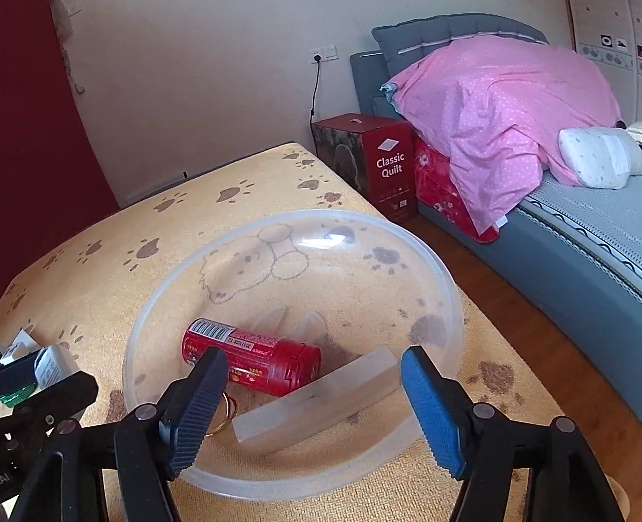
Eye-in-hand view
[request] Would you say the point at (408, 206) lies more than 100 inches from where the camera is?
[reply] No
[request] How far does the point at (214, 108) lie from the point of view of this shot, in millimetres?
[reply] About 1424 millimetres
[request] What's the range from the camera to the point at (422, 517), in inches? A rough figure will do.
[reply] About 4 inches
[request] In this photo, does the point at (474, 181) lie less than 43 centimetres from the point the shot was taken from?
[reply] No
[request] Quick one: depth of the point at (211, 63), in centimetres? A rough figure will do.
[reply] About 129 centimetres
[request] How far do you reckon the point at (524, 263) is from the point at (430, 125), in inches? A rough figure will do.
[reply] About 28 inches
